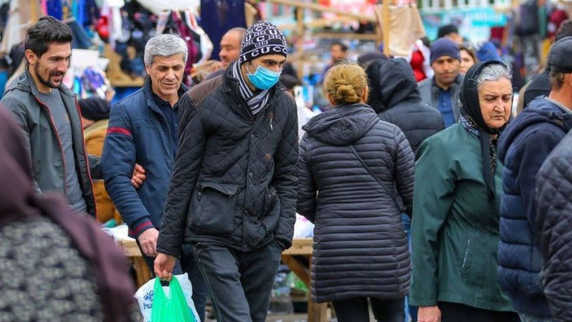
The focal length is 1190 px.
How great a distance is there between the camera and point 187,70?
11.1 meters

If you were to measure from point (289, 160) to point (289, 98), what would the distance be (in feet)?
1.09

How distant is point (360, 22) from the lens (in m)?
21.1

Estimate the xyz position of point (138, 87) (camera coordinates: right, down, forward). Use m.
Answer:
(-1.66, -0.83, 13.40)

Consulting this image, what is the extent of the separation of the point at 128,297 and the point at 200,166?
322 centimetres

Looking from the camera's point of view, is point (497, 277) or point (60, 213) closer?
point (60, 213)

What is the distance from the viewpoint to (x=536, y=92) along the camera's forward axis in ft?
27.9

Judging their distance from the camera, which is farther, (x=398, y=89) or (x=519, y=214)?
(x=398, y=89)

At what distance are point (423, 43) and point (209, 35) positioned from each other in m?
2.15

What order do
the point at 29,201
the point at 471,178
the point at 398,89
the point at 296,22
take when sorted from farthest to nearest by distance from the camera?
the point at 296,22 > the point at 398,89 > the point at 471,178 > the point at 29,201

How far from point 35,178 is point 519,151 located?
9.08 ft

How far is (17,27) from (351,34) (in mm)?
7714

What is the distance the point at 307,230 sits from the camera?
8648mm

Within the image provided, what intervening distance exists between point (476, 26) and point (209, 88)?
19.4m

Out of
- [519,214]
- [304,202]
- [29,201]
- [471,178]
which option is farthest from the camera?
[304,202]

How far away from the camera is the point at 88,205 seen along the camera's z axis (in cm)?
673

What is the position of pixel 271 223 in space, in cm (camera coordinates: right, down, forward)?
(-8, 32, 615)

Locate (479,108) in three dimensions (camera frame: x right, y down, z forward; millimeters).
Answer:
(922, -249, 5684)

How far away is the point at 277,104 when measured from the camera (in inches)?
246

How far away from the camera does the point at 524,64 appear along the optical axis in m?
21.7

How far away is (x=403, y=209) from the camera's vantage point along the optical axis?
6824mm

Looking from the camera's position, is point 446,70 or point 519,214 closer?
point 519,214

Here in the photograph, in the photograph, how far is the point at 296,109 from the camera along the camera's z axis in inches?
252
